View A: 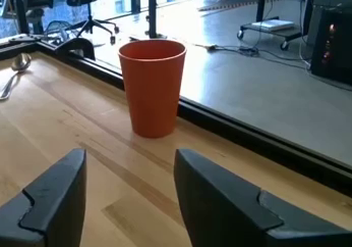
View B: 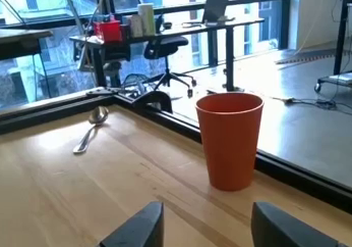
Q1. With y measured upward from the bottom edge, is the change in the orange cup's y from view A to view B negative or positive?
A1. negative

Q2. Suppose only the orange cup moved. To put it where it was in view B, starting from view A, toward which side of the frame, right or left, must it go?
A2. right

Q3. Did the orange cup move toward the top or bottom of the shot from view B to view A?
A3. top

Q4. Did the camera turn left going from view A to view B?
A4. yes

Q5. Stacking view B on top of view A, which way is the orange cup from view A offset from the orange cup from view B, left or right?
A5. left

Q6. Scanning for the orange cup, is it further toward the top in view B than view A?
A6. no

